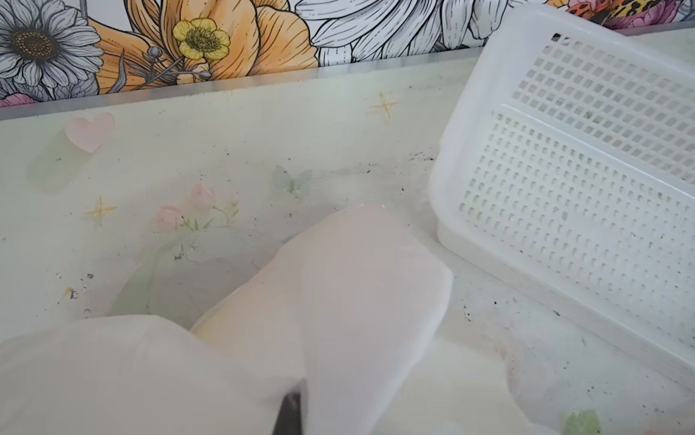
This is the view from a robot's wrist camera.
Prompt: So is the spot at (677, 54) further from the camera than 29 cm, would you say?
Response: yes

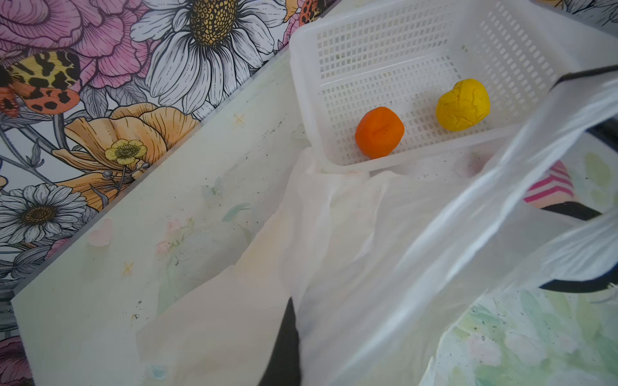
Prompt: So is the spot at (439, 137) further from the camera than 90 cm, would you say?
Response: no

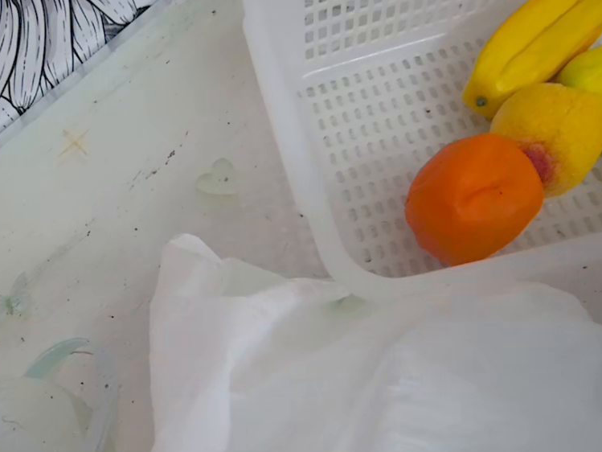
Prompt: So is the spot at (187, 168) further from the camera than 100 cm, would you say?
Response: no

